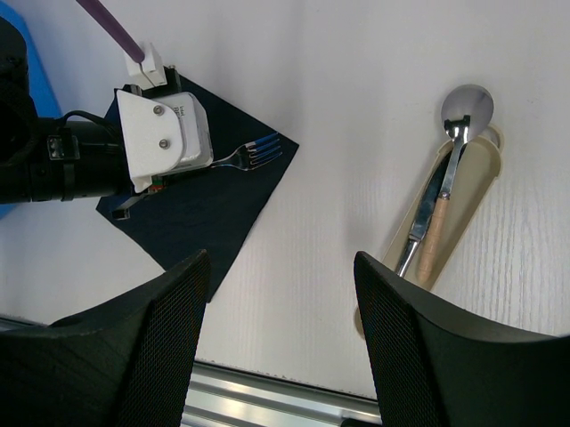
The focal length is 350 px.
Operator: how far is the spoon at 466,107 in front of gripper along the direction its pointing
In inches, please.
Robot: 6.6 inches
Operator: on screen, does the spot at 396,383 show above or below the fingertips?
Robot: below
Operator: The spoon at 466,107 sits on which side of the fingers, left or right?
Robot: right
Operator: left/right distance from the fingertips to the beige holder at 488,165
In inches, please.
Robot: 6.6 inches to the right
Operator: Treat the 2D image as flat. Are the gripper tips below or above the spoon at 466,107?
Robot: below
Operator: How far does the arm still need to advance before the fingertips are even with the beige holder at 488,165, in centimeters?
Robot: 13.0 centimeters
